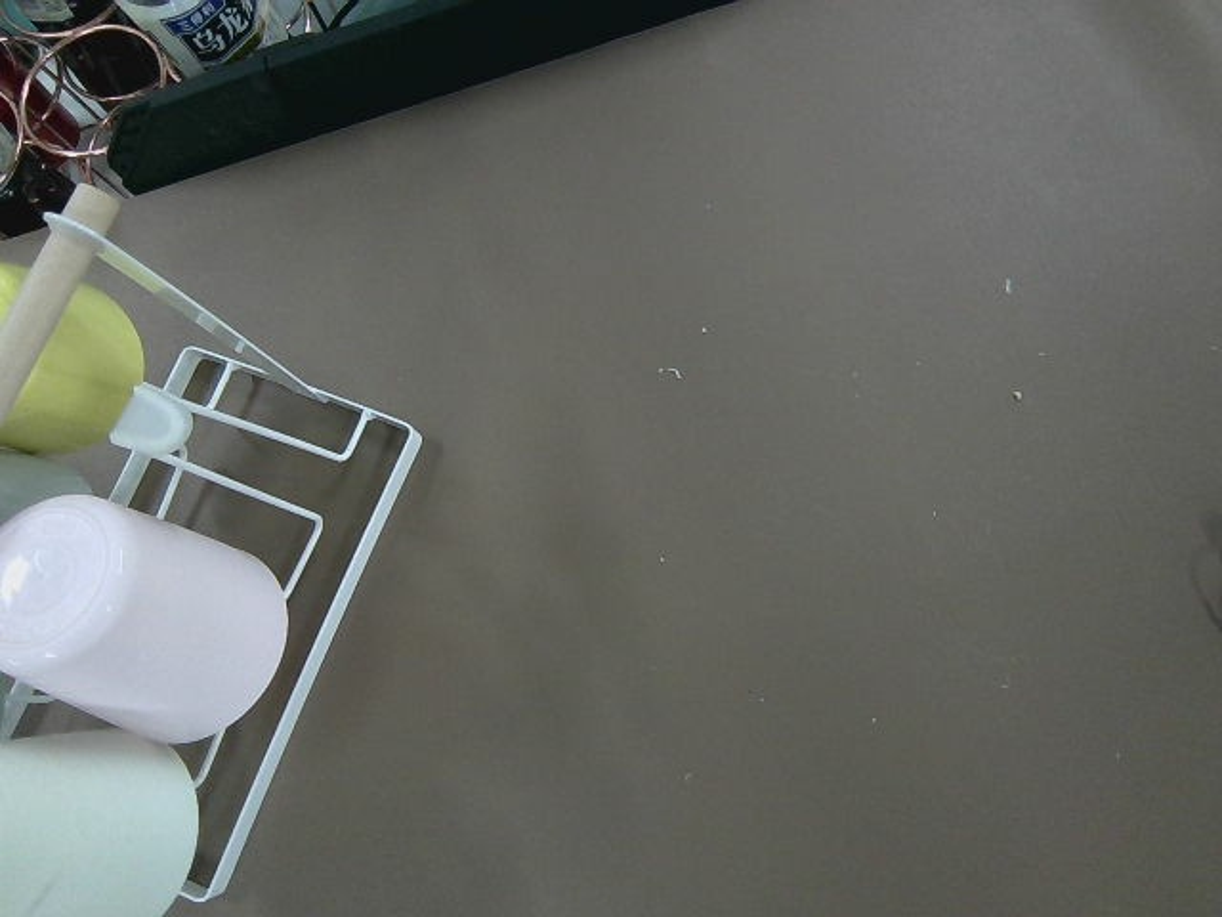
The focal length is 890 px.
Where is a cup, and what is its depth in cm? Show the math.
Location: (138, 619)
Edge pixels: (93, 714), (167, 523)
Span in pixels = √((167 - 93)² + (714 - 523)²) = 205 px
True span ≈ 6.6 cm
Distance = focal length × true span / span in pixels = 890 × 6.6 / 205 = 28.7 cm
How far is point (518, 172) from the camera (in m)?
0.469
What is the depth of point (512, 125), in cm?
47.7
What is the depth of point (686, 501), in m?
0.416
